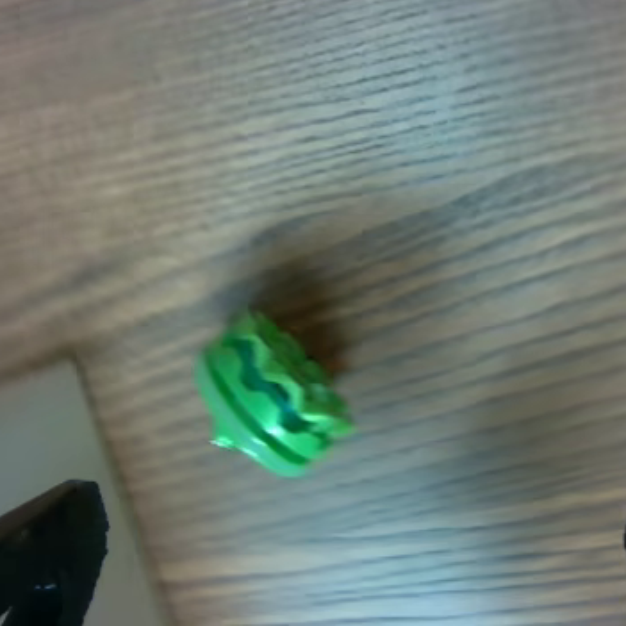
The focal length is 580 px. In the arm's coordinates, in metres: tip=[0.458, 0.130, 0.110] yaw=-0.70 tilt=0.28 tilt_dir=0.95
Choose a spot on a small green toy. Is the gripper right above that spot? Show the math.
Small green toy: at (277, 405)
Spot straight below the gripper: (365, 353)
Error right in the image ~ -0.023 m
Error up in the image ~ -0.004 m
Image right, in the arm's axes = (cos(yaw), sin(yaw)) = (cos(-0.70), sin(-0.70)) = (0.765, -0.644)
Image up, in the arm's axes = (-sin(yaw), cos(yaw)) = (0.644, 0.765)
Move = error right * image right + error up * image up = -0.023 * (0.765, -0.644) + (-0.004) * (0.644, 0.765) = (-0.020, 0.012) m
Goal = tip + move = (0.458, 0.130) + (-0.020, 0.012) = (0.438, 0.142) m
Length of the move = sqrt((-0.020)**2 + 0.012**2) = 0.023 m
Lined up (within 0.02 m)? 0.023 >= 0.02, so no
